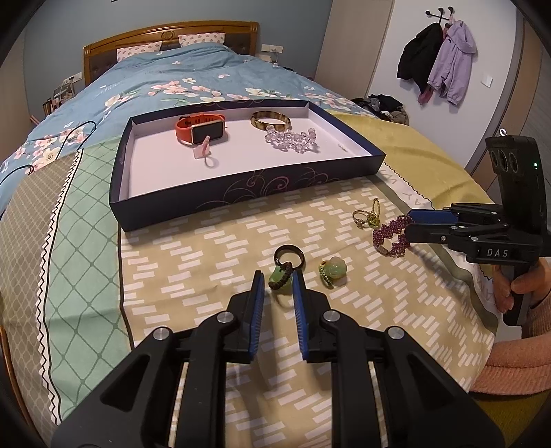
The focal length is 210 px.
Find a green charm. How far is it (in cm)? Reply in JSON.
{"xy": [333, 270], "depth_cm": 14.3}
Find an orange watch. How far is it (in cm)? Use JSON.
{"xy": [192, 128], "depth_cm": 21.5}
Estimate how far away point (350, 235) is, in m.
0.180
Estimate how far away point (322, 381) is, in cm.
9.7
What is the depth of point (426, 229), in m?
0.158
